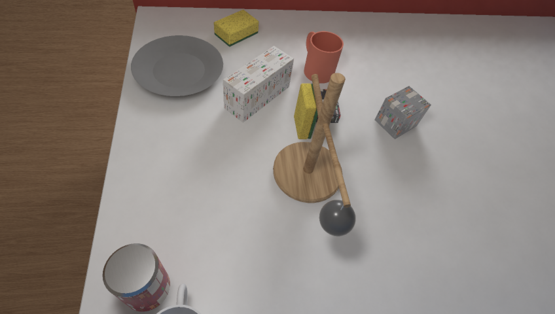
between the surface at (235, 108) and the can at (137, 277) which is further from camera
the surface at (235, 108)

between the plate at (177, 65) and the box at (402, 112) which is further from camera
the plate

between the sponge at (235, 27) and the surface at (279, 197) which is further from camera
the sponge at (235, 27)

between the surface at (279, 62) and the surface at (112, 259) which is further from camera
the surface at (279, 62)

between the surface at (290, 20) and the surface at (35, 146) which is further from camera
the surface at (35, 146)

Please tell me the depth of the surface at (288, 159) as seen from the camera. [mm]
720mm

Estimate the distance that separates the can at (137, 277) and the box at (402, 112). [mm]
597mm

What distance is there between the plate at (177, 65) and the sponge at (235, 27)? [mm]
189mm

